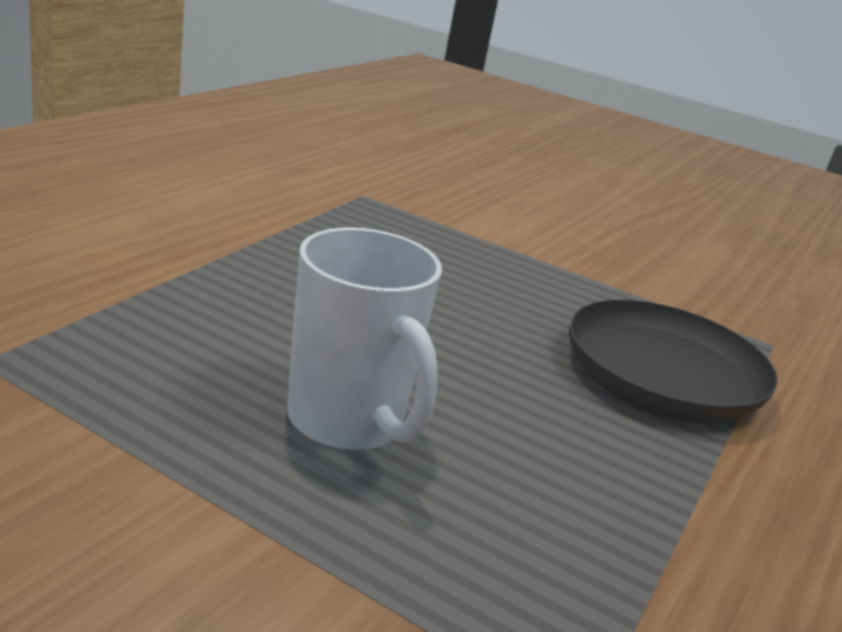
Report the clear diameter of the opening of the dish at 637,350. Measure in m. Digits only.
0.131
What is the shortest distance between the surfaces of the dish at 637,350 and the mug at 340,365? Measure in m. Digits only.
0.130
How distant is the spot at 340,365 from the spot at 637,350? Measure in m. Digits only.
0.259
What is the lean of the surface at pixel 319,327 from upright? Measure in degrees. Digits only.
2
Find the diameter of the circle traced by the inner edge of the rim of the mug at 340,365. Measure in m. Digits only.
0.069
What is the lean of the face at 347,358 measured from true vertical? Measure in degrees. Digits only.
2
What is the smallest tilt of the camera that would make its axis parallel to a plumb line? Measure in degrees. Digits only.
62
